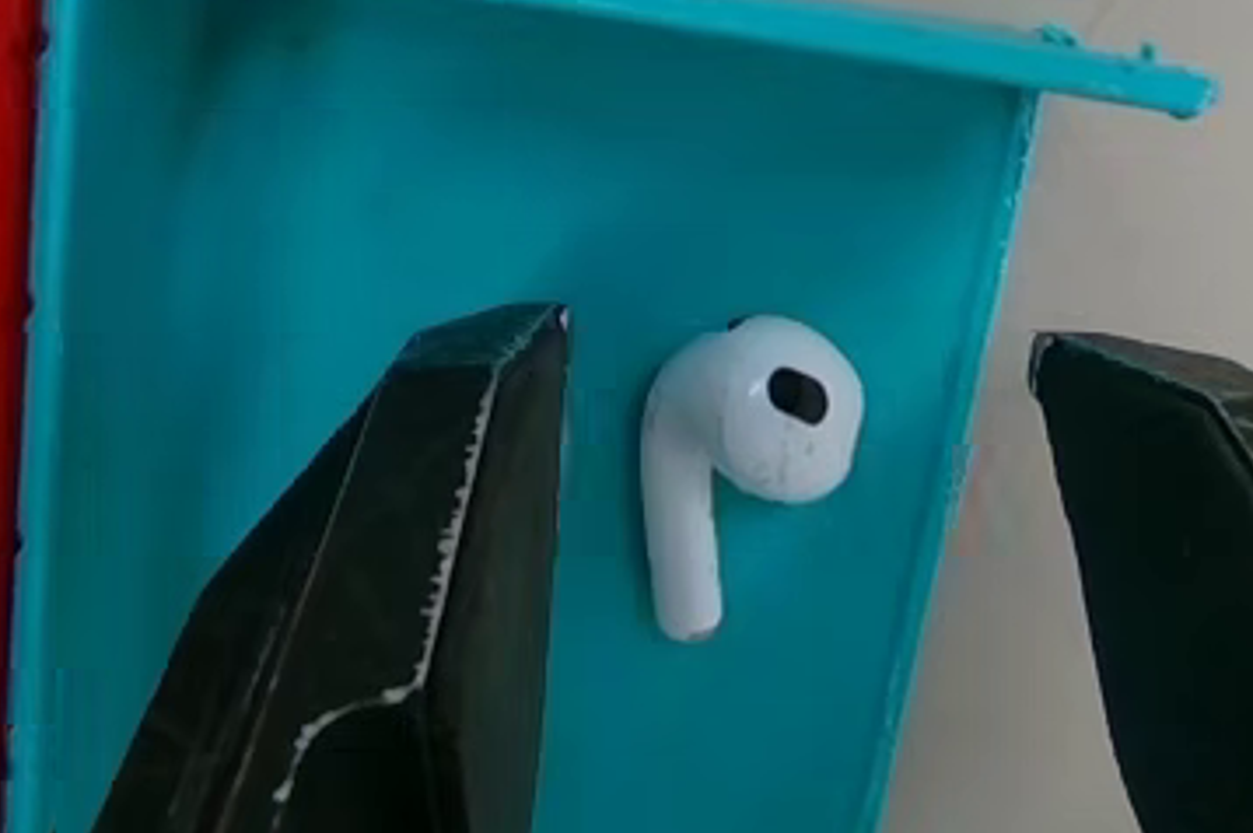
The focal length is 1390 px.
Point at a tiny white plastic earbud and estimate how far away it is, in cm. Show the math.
Pixel: (736, 467)
Edges: (645, 547), (824, 341)
Size in the image = √((824 - 645)² + (547 - 341)²) = 273 px
True size ≈ 2.4 cm
Depth = focal length × true size / size in the image = 1390 × 2.4 / 273 = 12.2 cm
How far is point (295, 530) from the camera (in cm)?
7.0
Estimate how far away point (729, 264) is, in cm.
11.7
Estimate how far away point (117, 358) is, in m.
0.098
